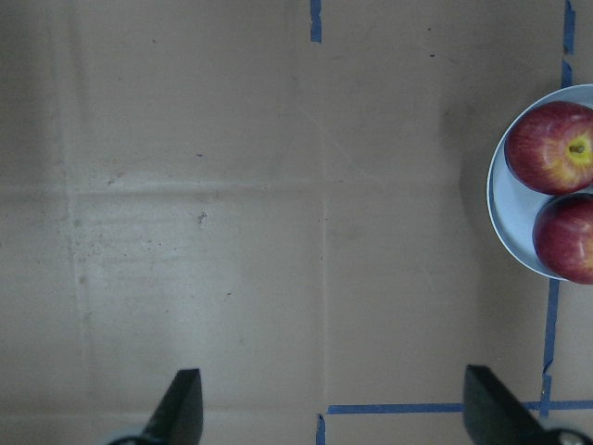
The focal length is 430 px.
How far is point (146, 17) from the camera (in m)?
0.395
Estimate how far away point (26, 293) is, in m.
0.438
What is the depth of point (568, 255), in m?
0.366
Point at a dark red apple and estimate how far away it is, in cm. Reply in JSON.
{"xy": [548, 147], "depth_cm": 34.1}
